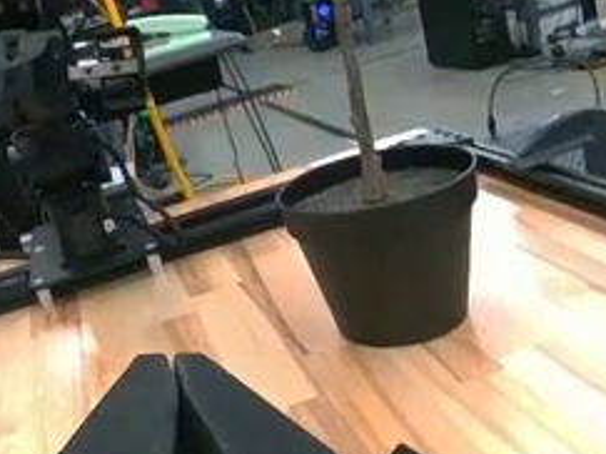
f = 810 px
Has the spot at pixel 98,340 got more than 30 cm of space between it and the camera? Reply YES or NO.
YES
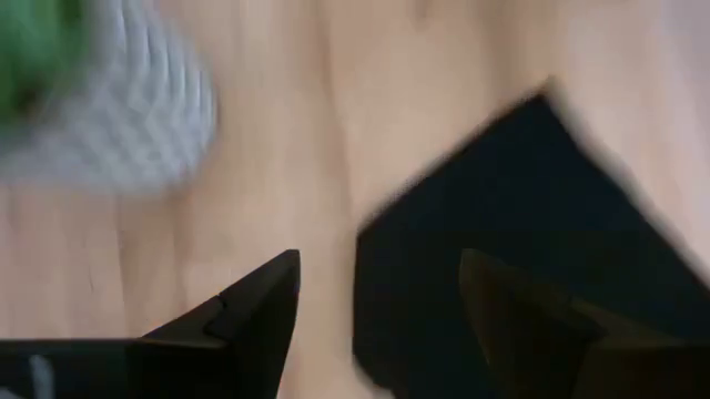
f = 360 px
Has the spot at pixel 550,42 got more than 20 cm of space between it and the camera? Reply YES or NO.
YES
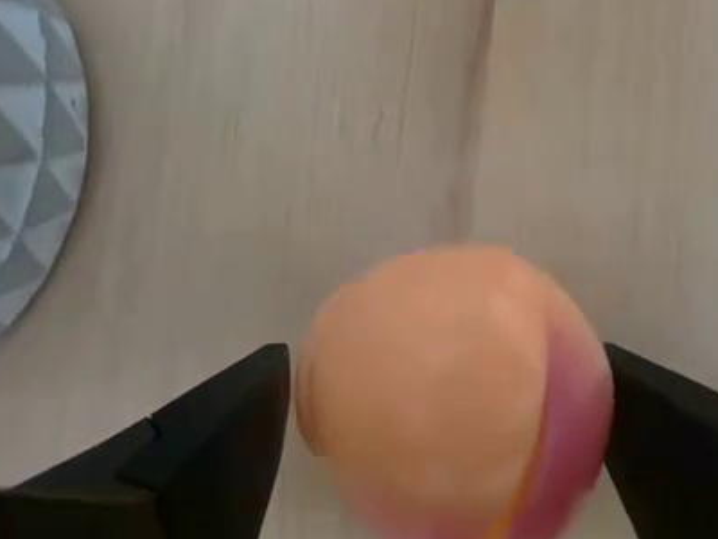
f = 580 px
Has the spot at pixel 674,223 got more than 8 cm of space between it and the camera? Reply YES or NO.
YES
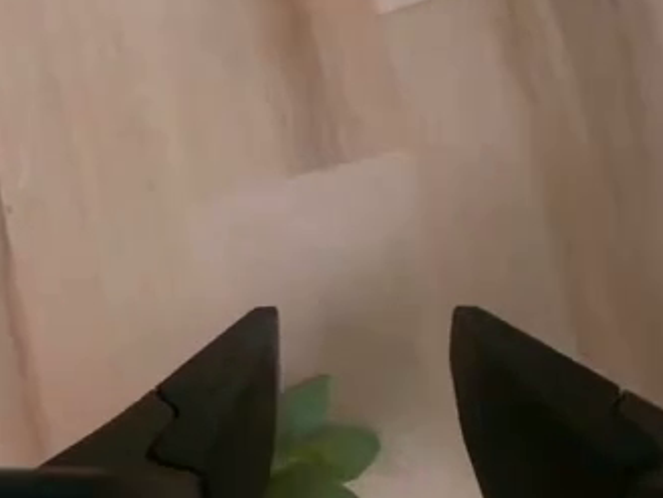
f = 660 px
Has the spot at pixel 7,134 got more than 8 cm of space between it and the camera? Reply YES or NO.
YES
